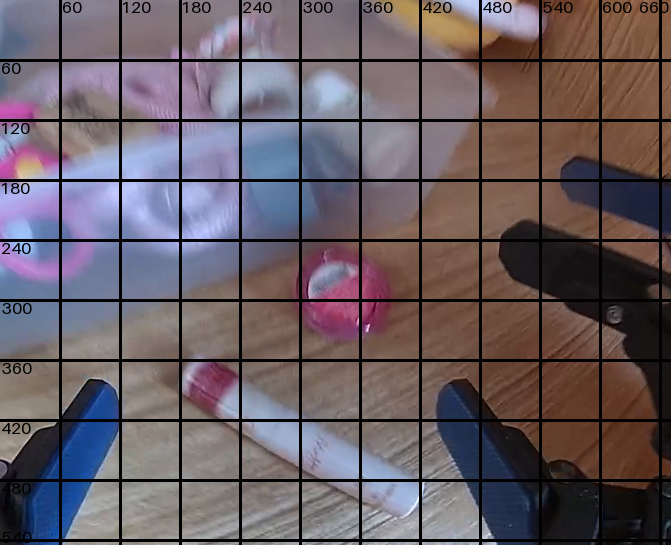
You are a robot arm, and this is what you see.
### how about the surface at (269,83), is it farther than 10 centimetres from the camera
Yes.

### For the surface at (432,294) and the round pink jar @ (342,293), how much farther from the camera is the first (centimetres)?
~2.3 centimetres.

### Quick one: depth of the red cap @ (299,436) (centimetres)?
~11.7 centimetres.

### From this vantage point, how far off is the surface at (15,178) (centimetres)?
~9.6 centimetres.

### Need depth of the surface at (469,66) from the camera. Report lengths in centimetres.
~31.1 centimetres.

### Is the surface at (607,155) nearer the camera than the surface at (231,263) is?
No.

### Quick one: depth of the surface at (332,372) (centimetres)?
~14.6 centimetres.

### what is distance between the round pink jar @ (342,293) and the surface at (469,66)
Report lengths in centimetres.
~26.6 centimetres.

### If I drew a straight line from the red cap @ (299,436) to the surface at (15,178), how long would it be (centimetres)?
~11.7 centimetres.

